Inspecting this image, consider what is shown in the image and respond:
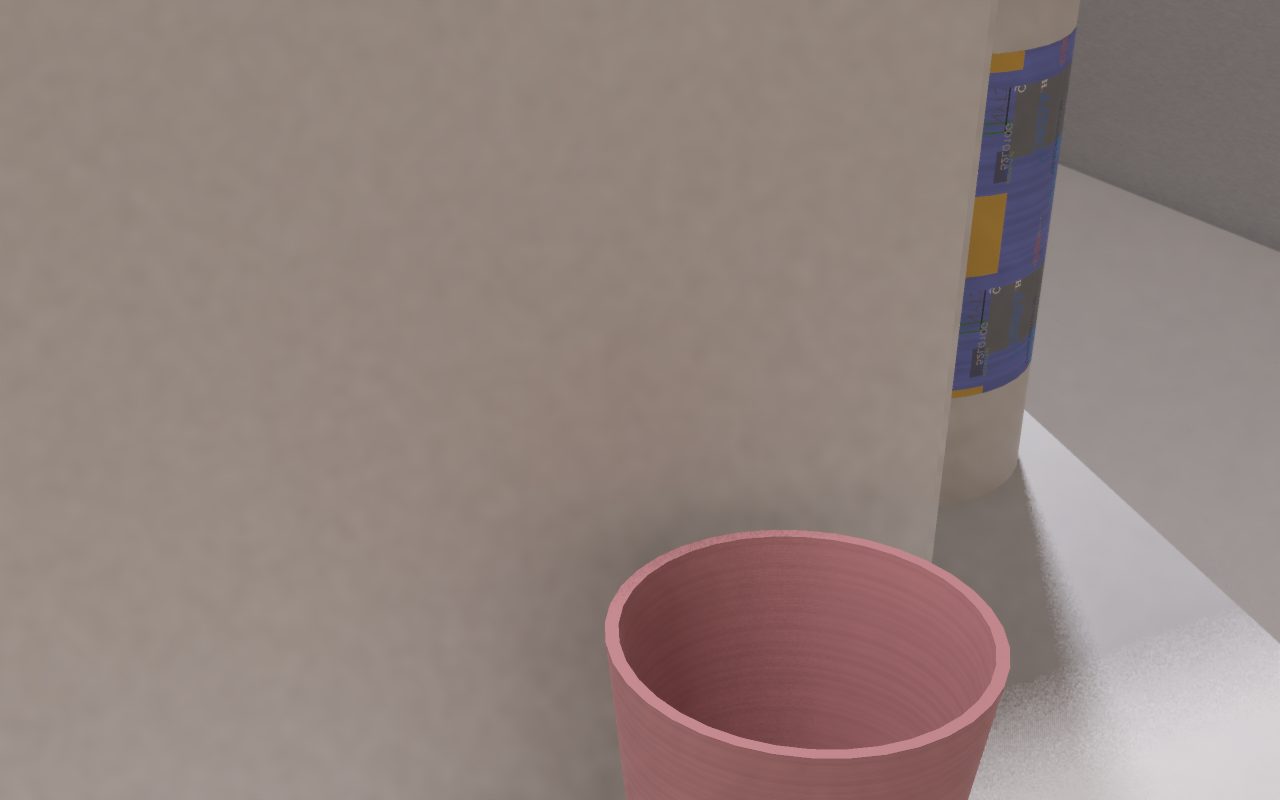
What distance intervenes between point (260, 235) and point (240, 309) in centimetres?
1.6

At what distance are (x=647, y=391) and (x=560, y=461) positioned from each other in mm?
26

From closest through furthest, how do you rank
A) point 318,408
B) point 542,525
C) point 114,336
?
point 114,336
point 318,408
point 542,525

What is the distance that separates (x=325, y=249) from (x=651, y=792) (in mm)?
135

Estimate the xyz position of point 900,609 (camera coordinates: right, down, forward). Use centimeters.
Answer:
(6.1, 4.9, 51.1)

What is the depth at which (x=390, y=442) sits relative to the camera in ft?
1.567

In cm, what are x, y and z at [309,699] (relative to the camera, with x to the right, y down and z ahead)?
(-7.5, 6.8, 49.6)

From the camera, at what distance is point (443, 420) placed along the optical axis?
19.00 inches

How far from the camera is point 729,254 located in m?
0.505

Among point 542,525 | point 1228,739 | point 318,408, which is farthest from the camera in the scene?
point 1228,739

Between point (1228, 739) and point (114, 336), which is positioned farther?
point (1228, 739)

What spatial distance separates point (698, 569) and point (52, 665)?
0.147m

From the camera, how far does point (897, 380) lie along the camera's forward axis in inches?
21.70

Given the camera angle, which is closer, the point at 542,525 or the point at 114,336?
the point at 114,336

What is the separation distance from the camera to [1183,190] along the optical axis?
3371 millimetres

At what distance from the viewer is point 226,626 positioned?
0.476 metres

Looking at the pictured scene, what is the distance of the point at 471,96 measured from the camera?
17.76 inches

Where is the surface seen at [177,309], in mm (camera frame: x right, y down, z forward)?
(-92, -18, 437)

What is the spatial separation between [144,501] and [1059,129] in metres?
0.344

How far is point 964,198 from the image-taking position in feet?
1.760

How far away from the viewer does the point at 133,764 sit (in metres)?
0.479

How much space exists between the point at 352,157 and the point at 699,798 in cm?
15.0
